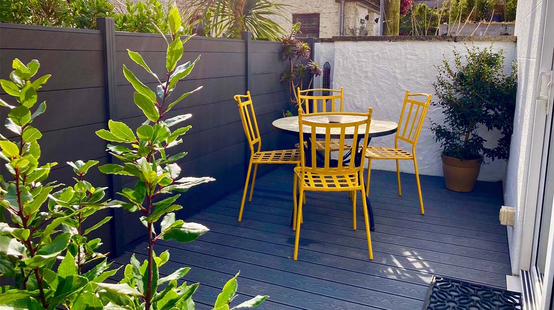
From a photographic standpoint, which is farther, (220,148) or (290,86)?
(290,86)

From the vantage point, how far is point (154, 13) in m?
3.20

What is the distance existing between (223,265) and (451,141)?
2485mm

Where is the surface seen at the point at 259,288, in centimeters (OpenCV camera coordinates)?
(-9, 70, 252)

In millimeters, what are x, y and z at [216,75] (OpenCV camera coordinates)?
(-471, -622, 3727)

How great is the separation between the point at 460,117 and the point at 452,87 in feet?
1.00

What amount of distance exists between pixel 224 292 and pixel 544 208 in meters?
1.97

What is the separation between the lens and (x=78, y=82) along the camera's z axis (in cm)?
246

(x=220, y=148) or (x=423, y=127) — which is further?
(x=423, y=127)

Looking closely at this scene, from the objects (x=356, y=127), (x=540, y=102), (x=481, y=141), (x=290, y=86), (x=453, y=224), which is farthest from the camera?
(x=290, y=86)

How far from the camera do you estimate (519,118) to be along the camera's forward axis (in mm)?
3223

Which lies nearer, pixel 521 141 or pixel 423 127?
pixel 521 141

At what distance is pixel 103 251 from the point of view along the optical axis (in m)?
2.75

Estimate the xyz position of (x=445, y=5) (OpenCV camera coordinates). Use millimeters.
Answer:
(3366, -2977, 9562)

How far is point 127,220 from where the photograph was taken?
2.94m

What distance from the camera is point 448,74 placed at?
14.9 ft

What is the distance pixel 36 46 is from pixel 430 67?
3.57 m

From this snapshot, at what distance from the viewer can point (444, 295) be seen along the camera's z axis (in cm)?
244

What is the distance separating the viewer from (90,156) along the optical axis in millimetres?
2611

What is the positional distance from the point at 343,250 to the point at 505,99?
2.03 meters

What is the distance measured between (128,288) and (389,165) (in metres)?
4.52

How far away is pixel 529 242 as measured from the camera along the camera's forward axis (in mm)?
2434

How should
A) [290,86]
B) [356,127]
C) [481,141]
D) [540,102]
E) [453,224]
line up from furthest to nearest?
[290,86] → [481,141] → [453,224] → [356,127] → [540,102]
